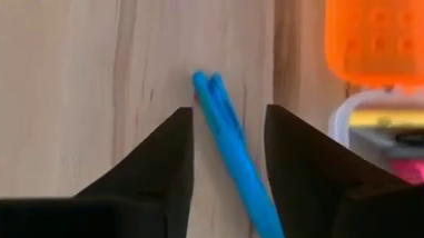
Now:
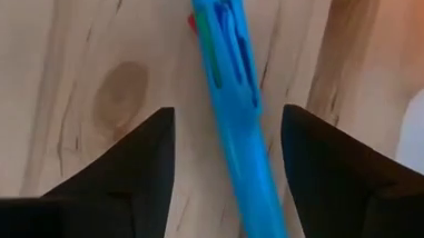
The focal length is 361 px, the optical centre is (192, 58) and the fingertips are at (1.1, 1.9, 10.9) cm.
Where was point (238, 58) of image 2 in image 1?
[226, 112]
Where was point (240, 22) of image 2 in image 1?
[224, 92]
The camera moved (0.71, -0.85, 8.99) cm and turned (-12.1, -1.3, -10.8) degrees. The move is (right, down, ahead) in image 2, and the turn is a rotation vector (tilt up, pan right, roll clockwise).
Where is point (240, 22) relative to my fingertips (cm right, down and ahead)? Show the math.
In image 1: (224, 92)
Lens distortion: small
Corrected for the turn = (224, 92) rotated by (12.1, 1.3, 10.8) degrees = (233, 22)
Disparity in x = 233 - 240 = -7 px, too small to triangulate
Estimated depth ≈ 11.8 cm
Right of the camera = (x - centre x) × depth / focal length = (240 - 192) × 11.8 / 361 = 1.6 cm
Down from the camera = (y - centre y) × depth / focal length = (22 - 58) × 11.8 / 361 = -1.2 cm
From the fingertips = (right, down, depth) - fingertips = (1.6, -1.2, 11.8) - (1.1, 1.9, 10.9) = (0.5, -3.1, 0.9) cm
Between the fingers? no
